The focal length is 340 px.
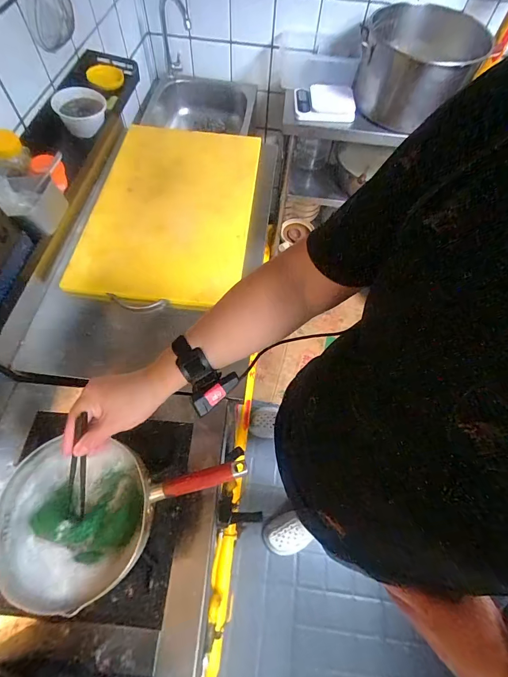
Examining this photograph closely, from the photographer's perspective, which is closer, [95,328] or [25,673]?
[25,673]

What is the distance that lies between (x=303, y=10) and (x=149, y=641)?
1589mm

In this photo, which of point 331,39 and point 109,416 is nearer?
point 109,416

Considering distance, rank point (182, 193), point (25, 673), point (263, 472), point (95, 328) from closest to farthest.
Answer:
point (25, 673) → point (95, 328) → point (182, 193) → point (263, 472)

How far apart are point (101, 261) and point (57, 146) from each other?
11.11 inches

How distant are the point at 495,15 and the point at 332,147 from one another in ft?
2.048

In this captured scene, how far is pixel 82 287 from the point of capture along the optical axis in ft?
2.481

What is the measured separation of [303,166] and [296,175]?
47 mm

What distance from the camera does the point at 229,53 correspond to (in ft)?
3.842

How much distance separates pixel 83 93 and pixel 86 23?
0.252m

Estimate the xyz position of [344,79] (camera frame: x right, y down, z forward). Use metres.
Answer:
(0.287, -0.825, 1.051)

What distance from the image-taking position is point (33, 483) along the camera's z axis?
556mm

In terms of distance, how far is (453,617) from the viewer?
381mm

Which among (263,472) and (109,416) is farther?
(263,472)

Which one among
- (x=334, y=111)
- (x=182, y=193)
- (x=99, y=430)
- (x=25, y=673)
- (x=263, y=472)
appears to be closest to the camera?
(x=99, y=430)

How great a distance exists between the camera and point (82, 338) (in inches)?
29.70

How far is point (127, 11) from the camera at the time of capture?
1012mm

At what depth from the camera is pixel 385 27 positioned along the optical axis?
99.7 cm

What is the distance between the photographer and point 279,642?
114.7 centimetres

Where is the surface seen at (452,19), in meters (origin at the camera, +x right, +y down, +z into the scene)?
(0.600, -0.963, 0.989)

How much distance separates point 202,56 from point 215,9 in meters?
0.133

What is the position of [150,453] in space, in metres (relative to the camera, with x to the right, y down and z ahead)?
(-0.181, 0.198, 0.607)

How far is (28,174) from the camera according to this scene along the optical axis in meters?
0.629
